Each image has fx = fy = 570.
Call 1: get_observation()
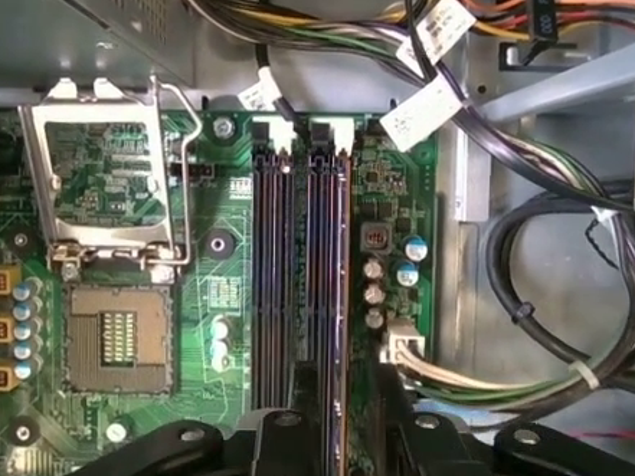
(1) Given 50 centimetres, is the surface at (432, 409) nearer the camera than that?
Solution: Yes
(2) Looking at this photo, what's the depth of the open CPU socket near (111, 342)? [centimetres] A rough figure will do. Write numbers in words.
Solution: Twenty-two centimetres
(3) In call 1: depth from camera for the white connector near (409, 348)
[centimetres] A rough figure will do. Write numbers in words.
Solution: Twenty centimetres
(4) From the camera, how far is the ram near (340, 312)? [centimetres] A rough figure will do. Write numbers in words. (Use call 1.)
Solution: Twenty centimetres
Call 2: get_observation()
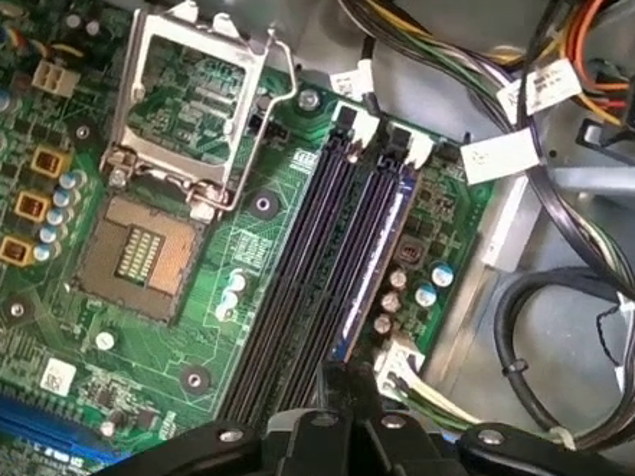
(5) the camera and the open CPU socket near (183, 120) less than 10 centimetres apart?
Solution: No
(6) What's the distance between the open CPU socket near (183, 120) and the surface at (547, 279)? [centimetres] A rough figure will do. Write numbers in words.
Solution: Sixteen centimetres
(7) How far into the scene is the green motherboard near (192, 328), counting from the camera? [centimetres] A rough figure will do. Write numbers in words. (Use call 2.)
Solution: Twenty-three centimetres
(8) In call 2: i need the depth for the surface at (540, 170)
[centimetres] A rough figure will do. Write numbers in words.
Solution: Nineteen centimetres
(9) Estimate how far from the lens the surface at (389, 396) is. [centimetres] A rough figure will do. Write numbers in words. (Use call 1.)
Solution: Fourteen centimetres
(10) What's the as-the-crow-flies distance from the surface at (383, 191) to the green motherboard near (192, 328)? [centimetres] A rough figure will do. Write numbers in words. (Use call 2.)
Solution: Nine centimetres
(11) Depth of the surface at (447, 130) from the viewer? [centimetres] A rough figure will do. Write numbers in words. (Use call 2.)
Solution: Twenty-three centimetres
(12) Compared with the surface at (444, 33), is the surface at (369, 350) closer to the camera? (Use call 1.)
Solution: No
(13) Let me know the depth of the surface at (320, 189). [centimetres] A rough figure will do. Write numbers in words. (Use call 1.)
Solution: Twenty-one centimetres
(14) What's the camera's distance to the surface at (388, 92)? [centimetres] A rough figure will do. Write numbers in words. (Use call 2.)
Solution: Twenty-two centimetres
